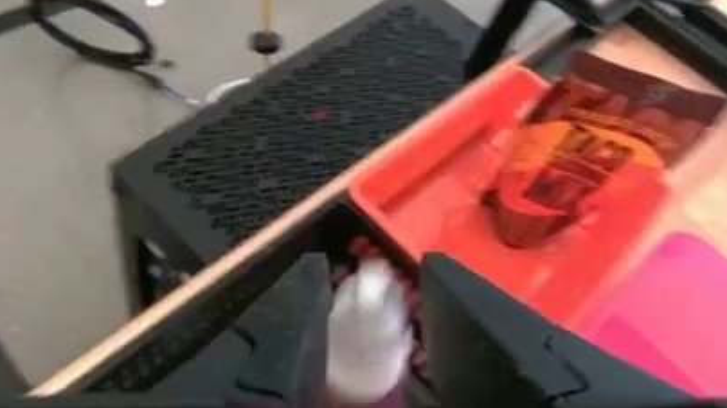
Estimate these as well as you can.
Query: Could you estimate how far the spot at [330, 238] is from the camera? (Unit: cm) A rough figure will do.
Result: 27 cm.
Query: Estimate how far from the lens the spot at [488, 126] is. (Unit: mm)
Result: 366 mm.
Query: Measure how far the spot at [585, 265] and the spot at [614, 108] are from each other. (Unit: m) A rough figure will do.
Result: 0.08 m.
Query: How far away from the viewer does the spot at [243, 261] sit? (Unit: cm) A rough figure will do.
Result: 23 cm.
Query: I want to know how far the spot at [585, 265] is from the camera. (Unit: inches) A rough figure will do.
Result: 12 in.
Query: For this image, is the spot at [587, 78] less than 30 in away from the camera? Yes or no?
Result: Yes.
